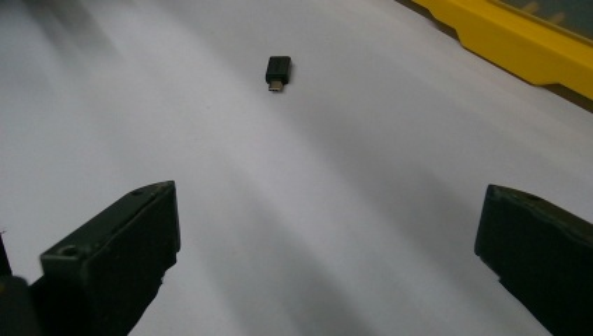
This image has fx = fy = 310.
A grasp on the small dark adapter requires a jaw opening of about 1.5 cm.
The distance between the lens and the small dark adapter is 19.5 cm.
